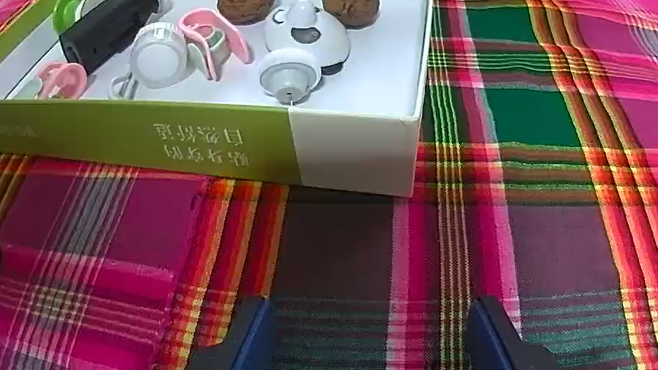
would the white round gadget at (x=290, y=73) be more than 6 cm across -> no
